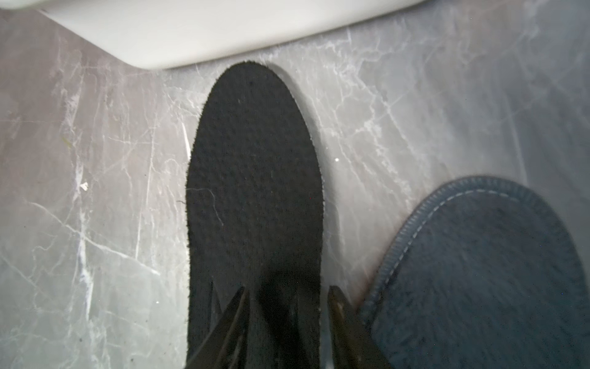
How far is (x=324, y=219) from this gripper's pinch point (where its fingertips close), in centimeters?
3.9

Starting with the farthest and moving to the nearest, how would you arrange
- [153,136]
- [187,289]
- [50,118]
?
[50,118] > [153,136] > [187,289]

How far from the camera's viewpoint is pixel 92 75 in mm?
169

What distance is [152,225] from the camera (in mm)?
135

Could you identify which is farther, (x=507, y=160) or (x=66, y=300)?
(x=66, y=300)

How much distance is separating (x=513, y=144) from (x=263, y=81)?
127 mm

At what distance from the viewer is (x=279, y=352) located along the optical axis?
98 millimetres

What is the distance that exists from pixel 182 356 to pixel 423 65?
19.9 cm

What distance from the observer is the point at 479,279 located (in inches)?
3.55

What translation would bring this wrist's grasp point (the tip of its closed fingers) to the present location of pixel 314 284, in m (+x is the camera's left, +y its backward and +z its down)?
(-0.012, -0.006, -0.003)

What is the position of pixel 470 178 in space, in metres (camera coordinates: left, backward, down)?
(-0.084, -0.096, -0.001)

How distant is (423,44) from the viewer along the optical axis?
0.109 metres

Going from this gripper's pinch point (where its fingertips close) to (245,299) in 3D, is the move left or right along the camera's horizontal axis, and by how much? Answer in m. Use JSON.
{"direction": "left", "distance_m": 0.019}

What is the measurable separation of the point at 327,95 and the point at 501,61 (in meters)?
0.083

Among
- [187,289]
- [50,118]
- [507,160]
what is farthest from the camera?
[50,118]

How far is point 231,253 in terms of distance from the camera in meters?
0.112

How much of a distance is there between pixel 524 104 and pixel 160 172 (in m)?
0.202

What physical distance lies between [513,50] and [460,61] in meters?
0.022

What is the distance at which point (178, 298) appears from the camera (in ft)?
0.406

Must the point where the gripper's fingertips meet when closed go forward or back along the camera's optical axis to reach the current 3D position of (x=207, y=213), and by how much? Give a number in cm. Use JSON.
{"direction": "forward", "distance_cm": 2.4}

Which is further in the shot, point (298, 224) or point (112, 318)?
point (112, 318)

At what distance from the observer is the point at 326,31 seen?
4.83 inches

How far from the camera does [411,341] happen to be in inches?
3.61

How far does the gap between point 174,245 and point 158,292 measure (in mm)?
28

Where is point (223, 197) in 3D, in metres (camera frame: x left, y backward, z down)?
(0.037, -0.118, 0.009)

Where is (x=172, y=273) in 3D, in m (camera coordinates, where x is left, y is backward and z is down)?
(0.071, -0.127, 0.053)
